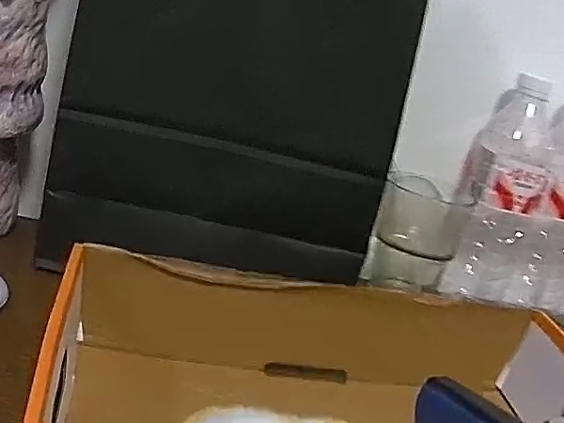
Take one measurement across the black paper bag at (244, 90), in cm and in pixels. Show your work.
Real size ~ 24.7 cm
Opposite edges: (68, 54), (399, 123)
Size in the image = sqrt((399 - 68)**2 + (123 - 54)**2) = 338 px
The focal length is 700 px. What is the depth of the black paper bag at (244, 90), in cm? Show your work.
Depth = focal length * real size / size in the image = 700 * 24.7 / 338 = 51.2 cm
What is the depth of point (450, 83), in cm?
60.4
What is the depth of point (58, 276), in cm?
54.0
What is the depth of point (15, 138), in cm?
59.5
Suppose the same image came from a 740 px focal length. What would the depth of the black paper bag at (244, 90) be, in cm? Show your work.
Depth = focal length * real size / size in the image = 740 * 24.7 / 338 = 54.1 cm
